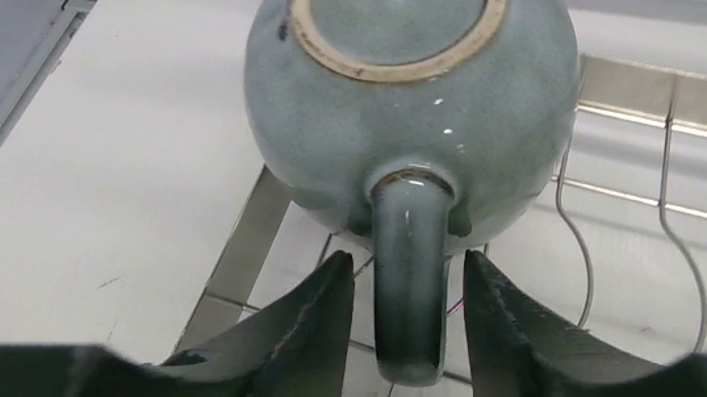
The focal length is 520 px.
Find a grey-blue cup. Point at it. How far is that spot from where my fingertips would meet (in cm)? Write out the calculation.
Where the fingertips would meet: at (410, 262), depth ≈ 14.9 cm
Grey-blue cup: at (411, 76), depth ≈ 10.7 cm
Ahead = object depth - fingertip depth = 10.7 - 14.9 = -4.2 cm
Right of the fingertips ≈ 0.0 cm
Down from the fingertips ≈ -4.3 cm
Distance = sqrt(ahead^2 + right^2 + down^2) = sqrt((-4.2)^2 + 0.0^2 + (-4.3)^2) = 6.0 cm
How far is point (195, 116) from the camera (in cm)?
29.0
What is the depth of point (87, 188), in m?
0.274
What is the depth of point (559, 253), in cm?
23.6
